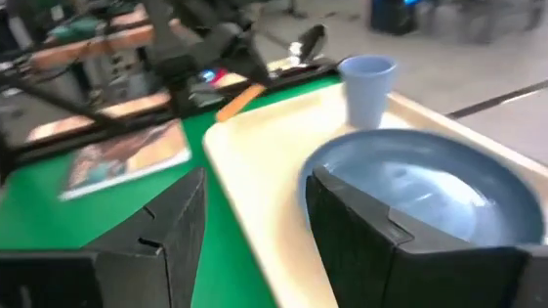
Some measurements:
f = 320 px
On which side, left or right, of the fingers is the plate at pixel (421, 171)?
right

How much does the wrist need to advance for the fingertips to be even with the plate at pixel (421, 171) in centimetres?
28.1 cm

How big is the gap between the gripper tips and the tray at pixel (260, 145) in centimetres?
43.6 cm

